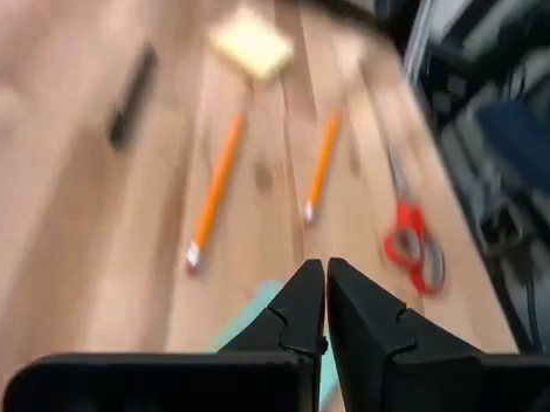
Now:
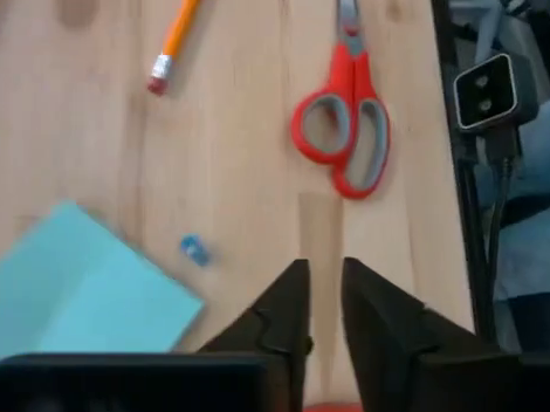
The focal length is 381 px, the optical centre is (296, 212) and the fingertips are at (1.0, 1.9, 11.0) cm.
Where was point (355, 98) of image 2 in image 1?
[418, 232]
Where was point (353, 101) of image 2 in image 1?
[417, 233]
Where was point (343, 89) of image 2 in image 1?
[410, 227]
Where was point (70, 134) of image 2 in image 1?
[266, 248]
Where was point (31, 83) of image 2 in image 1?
[246, 221]
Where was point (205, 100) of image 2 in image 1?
[333, 232]
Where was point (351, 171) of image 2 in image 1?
[424, 276]
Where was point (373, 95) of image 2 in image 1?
[428, 233]
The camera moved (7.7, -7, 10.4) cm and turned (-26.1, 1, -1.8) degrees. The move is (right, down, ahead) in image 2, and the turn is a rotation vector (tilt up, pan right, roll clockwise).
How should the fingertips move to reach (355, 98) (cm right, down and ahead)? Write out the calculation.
In image 1: (418, 232)
Lens distortion: small
Without the rotation = (418, 232) rotated by (26.1, -1, 1.8) degrees = (423, 54)
Shift in x = 423 - 355 = 68 px
Pixels from centre = 423 - 296 = 127 px
Depth = (focal length · move right - pixels from centre · move ahead) / shift = (381 · 7.7 - 127 · 10.4) / 68 = (2933.7 - 1320.8) / 68 = 1612.9 / 68 = 23.7 cm
Right of the camera = (x - centre x) · depth / focal length = (355 - 296) · 23.7 / 381 = 3.7 cm
Down from the camera = (y - centre y) · depth / focal length = (98 - 212) · 23.7 / 381 = -7.1 cm
Offset = (right, down, depth) - fingertips = (3.7, -7.1, 23.7) - (1.0, 1.9, 11.0) = (2.7, -9.0, 12.7) cm
Between the fingers? no
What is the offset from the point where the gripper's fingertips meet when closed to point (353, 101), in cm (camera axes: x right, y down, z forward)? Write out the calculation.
In image 1: (417, 233)
Lens distortion: small
Without the rotation = (417, 233) rotated by (26.1, -1, 1.8) degrees = (421, 55)
Shift in x = 421 - 353 = 68 px
Pixels from centre = 421 - 296 = 125 px
Depth = (focal length · move right - pixels from centre · move ahead) / shift = (381 · 7.7 - 125 · 10.4) / 68 = (2933.7 - 1300) / 68 = 1633.7 / 68 = 24.0 cm
Right of the camera ≈ 3.7 cm
Down from the camera ≈ -7.1 cm
Offset = (right, down, depth) - fingertips = (3.7, -7.1, 24.0) - (1.0, 1.9, 11.0) = (2.7, -9.0, 13.0) cm
Between the fingers? no
